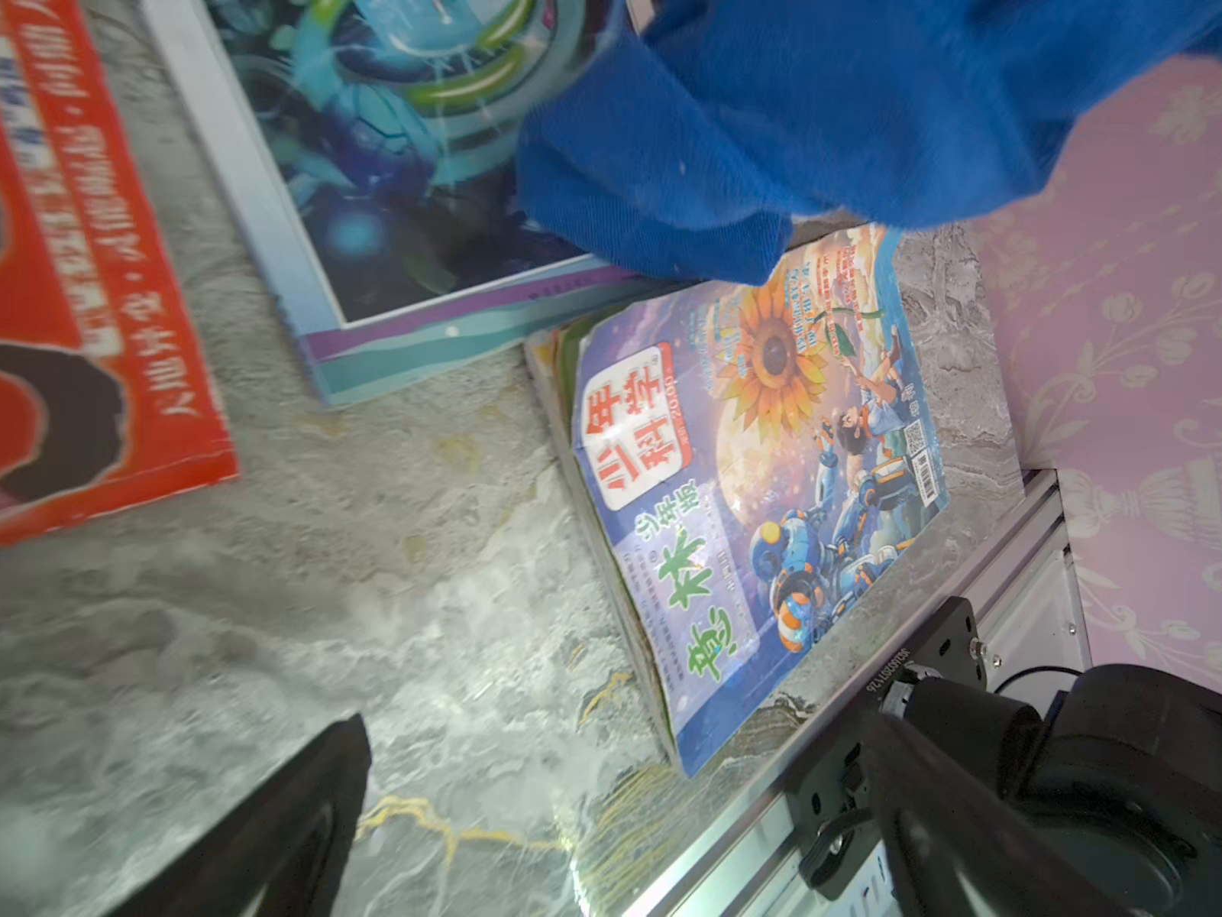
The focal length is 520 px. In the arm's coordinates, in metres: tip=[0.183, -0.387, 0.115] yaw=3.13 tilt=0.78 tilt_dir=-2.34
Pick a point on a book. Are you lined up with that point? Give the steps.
Book: pixel (53, 406)
Where the gripper would land, going straight down: (451, 622)
Offset right in the picture ≈ -0.097 m
Offset up in the picture ≈ 0.062 m
Picture right, in the arm's axes = (cos(yaw), sin(yaw)) = (cos(3.13), sin(3.13)) = (-1.000, 0.012)
Picture up, in the arm's axes = (-sin(yaw), cos(yaw)) = (-0.012, -1.000)
Move = offset right × picture right + offset up × picture up = -0.097 × (-1.000, 0.012) + 0.062 × (-0.012, -1.000) = (0.096, -0.063) m
Target = tip + move = (0.183, -0.387) + (0.096, -0.063) = (0.279, -0.450) m
Length of the move = √(0.096² + (-0.063)²) = 0.115 m
Lined up (within 0.02 m)? 0.115 ≥ 0.02, so no
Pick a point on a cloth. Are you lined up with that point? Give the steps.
Cloth: pixel (710, 176)
Where the gripper would land, going straight down: (451, 622)
Offset right in the picture ≈ 0.041 m
Offset up in the picture ≈ 0.121 m
Picture right, in the arm's axes = (cos(yaw), sin(yaw)) = (cos(3.13), sin(3.13)) = (-1.000, 0.012)
Picture up, in the arm's axes = (-sin(yaw), cos(yaw)) = (-0.012, -1.000)
Move = offset right × picture right + offset up × picture up = 0.041 × (-1.000, 0.012) + 0.121 × (-0.012, -1.000) = (-0.042, -0.121) m
Target = tip + move = (0.183, -0.387) + (-0.042, -0.121) = (0.141, -0.508) m
Length of the move = √((-0.042)² + (-0.121)²) = 0.128 m
Lined up (within 0.02 m)? 0.128 ≥ 0.02, so no
